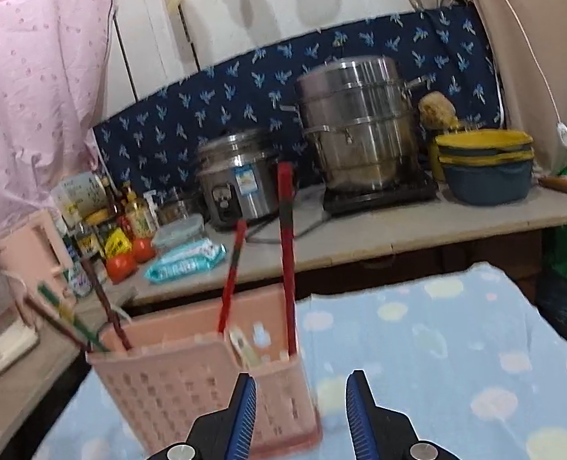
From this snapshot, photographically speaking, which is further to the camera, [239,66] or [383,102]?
[239,66]

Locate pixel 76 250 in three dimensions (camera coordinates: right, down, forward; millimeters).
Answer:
(-637, 37, 992)

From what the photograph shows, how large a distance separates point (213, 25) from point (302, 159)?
0.63m

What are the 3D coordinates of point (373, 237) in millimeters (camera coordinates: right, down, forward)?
(178, 13, 706)

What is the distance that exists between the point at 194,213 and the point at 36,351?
2.307ft

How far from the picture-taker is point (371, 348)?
41.8 centimetres

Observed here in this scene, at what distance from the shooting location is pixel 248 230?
0.99m

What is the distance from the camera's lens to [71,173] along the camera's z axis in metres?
1.20

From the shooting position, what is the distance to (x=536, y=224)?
23.29 inches

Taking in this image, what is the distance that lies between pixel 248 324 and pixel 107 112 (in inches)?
54.70

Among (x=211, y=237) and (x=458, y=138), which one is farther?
(x=211, y=237)

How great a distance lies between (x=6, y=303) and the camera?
670mm

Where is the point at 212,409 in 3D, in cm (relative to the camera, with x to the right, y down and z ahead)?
(-6.3, 15.0, 27.9)

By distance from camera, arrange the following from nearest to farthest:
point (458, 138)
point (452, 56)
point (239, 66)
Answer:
point (458, 138), point (452, 56), point (239, 66)

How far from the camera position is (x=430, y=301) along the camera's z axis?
480mm

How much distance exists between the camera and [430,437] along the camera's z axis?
10.45 inches

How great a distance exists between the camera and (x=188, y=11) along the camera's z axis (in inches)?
47.10

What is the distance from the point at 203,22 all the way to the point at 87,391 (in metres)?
1.27

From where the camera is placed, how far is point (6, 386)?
476mm

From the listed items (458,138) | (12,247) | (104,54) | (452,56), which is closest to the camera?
(12,247)

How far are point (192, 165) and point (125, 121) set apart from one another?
327 millimetres

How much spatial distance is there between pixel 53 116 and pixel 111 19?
521 millimetres

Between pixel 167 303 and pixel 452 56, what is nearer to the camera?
pixel 167 303
